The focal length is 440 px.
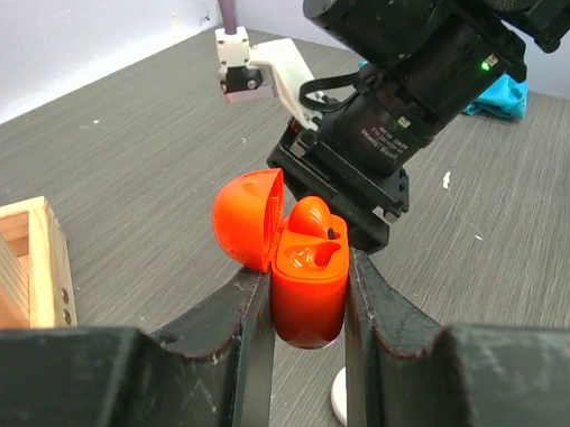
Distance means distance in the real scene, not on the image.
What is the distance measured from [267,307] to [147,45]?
77.8cm

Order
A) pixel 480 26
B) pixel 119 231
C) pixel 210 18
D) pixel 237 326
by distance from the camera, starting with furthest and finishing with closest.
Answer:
pixel 210 18 → pixel 119 231 → pixel 480 26 → pixel 237 326

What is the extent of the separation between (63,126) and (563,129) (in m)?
0.65

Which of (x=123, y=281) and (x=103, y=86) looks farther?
(x=103, y=86)

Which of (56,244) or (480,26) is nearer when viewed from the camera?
(480,26)

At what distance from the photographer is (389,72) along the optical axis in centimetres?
24.7

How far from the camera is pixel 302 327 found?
0.11 metres

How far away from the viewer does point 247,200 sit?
11.3cm

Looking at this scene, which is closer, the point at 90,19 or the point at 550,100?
the point at 550,100

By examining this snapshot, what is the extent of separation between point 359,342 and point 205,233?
13.93 inches

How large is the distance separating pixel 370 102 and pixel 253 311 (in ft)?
0.64

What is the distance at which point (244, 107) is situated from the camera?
2.017ft

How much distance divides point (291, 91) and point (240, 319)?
21.4cm

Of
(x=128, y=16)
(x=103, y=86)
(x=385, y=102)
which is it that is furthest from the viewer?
(x=128, y=16)

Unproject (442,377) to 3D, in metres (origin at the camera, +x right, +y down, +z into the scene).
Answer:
(0.015, 0.016, 0.042)

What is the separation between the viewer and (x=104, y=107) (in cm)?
63.0

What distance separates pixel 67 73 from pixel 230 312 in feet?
2.34

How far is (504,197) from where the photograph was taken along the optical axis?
44.6 cm

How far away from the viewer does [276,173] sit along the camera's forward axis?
0.13 metres

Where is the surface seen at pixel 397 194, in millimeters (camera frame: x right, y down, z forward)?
(76, -13, 291)

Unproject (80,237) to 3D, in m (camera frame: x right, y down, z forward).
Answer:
(-0.195, 0.022, 0.432)

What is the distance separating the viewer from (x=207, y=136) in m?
0.56

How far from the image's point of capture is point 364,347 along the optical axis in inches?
3.05
